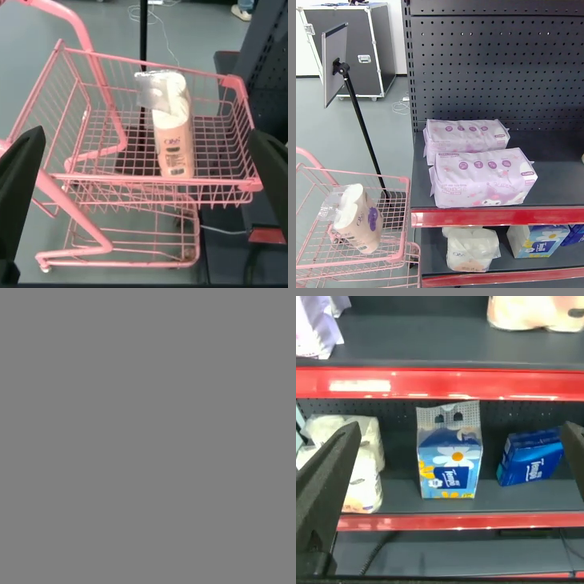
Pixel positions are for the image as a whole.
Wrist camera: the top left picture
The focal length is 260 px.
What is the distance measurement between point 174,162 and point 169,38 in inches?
68.50

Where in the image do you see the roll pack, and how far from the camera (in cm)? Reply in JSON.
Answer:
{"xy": [173, 127], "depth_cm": 46.4}

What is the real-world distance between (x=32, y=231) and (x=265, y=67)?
102.9 cm

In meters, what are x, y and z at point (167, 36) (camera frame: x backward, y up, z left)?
(-2.065, 0.832, -0.176)

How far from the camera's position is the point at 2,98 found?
1.627 meters

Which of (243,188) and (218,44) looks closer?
(243,188)

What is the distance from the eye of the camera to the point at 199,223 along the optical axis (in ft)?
3.322

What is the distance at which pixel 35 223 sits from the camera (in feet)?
3.585

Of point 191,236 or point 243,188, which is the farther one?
point 191,236

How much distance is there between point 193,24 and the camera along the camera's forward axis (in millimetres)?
2182

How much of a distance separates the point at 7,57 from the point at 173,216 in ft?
5.370

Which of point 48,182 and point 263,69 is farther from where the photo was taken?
point 263,69

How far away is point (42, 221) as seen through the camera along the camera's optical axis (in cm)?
109.7

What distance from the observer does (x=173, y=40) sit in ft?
6.702

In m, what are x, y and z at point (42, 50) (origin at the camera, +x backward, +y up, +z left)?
(-1.932, 0.697, 0.768)

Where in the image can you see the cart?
[73, 95]

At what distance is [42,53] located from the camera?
6.254 feet

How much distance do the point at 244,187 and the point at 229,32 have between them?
6.537 ft

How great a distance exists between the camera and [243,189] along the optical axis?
1.552 ft
